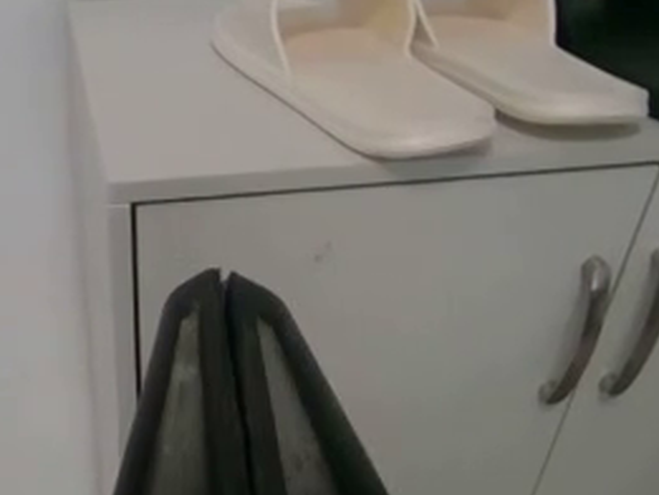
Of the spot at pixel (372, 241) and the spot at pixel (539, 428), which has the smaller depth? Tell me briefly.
Closer: the spot at pixel (372, 241)
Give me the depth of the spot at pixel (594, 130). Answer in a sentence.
I'd estimate 315 millimetres.
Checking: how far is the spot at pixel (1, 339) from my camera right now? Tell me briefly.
Maybe 510 millimetres.
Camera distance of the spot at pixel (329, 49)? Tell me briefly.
319 millimetres from the camera.
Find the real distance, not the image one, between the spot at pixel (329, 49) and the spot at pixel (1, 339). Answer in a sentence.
The distance is about 314 millimetres.
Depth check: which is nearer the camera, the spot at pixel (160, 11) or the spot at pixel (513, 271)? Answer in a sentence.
I'd say the spot at pixel (513, 271).
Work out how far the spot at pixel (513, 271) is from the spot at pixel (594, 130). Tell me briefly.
Close to 55 millimetres.
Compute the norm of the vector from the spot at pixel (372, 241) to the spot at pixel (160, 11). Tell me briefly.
Roughly 194 millimetres in a straight line.
